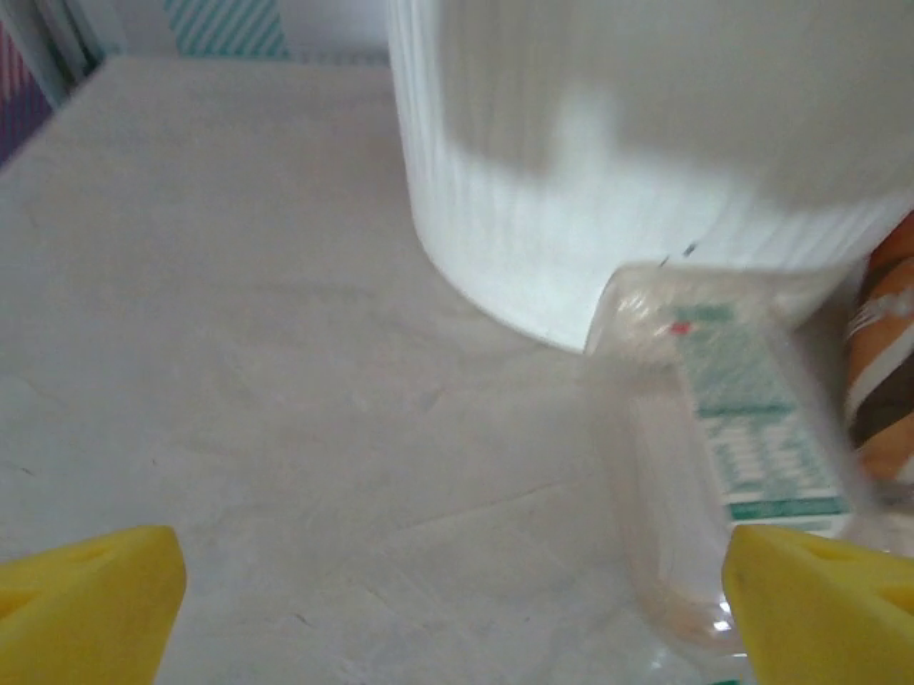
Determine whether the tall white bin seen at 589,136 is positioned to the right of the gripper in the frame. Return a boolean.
True

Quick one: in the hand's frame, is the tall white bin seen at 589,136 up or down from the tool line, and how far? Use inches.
2.2 up

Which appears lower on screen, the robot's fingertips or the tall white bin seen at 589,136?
The robot's fingertips

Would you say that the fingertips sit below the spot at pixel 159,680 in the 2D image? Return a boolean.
False

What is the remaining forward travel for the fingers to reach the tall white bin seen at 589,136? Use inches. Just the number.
3.9

